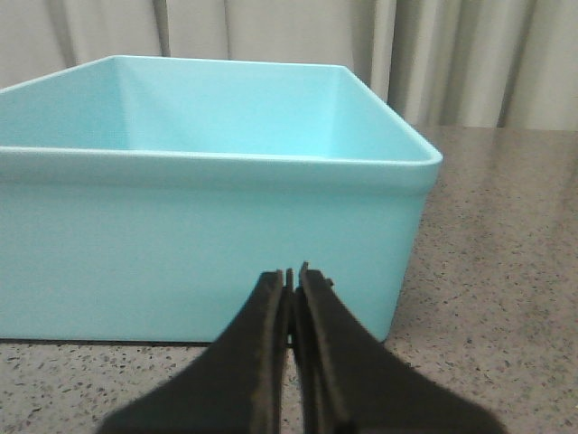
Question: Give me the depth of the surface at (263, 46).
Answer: 650 mm.

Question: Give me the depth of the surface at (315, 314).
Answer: 91 mm.

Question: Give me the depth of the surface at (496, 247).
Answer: 331 mm.

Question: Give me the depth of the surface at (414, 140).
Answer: 209 mm.

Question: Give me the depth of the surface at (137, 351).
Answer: 217 mm.

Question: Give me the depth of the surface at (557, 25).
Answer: 638 mm.

